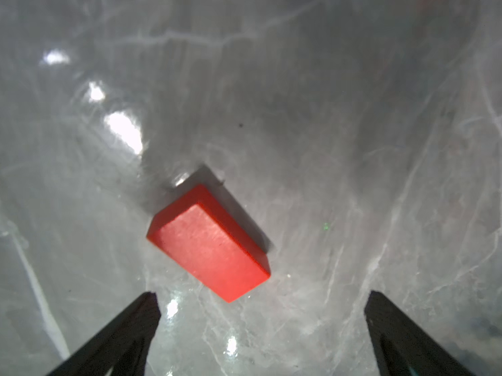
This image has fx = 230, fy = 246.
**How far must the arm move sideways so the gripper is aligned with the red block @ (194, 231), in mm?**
Looks like 33 millimetres to the left.

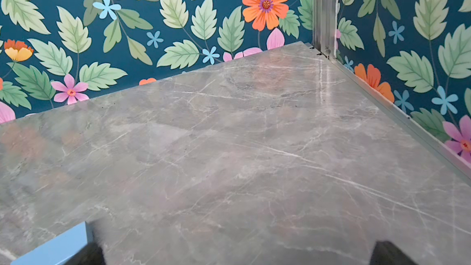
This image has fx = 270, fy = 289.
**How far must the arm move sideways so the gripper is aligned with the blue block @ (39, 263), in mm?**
Looks like 158 millimetres to the left.

